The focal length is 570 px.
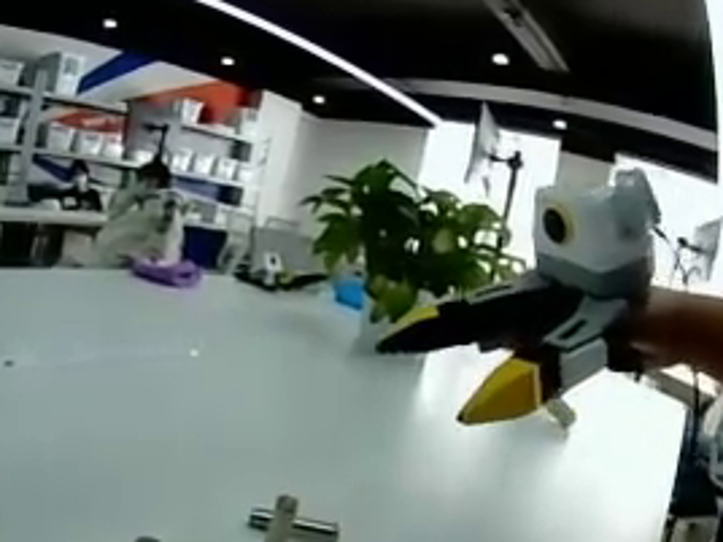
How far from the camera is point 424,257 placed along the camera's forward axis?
958 millimetres

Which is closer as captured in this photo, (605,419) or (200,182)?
(605,419)

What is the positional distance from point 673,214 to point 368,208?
525.3cm

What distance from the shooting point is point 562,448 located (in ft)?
2.428

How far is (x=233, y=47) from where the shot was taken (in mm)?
6452

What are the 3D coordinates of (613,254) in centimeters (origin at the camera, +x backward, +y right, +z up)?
(-33.9, 15.9, 1.9)

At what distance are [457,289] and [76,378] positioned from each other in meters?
0.650

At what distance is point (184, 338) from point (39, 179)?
517.5 centimetres

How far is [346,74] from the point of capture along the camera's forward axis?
22.256 ft

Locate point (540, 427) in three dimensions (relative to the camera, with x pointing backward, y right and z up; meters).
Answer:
(-0.828, 0.282, -0.223)

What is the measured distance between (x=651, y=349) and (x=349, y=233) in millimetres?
705

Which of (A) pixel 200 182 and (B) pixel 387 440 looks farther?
(A) pixel 200 182

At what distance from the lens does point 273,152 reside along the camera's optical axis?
706.9 cm

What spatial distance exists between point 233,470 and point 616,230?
32.9cm

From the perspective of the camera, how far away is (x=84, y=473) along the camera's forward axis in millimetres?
344

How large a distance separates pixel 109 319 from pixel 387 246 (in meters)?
0.465

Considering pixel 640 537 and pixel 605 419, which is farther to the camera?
pixel 605 419

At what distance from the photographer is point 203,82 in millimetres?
6599

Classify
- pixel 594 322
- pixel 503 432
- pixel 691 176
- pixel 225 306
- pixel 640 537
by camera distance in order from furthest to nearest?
pixel 691 176 > pixel 225 306 > pixel 503 432 > pixel 640 537 > pixel 594 322

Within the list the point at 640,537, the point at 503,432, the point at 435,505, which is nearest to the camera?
the point at 435,505

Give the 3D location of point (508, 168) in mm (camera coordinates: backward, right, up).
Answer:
(-2804, 743, 543)

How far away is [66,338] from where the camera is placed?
661 mm

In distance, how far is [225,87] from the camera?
22.265 ft
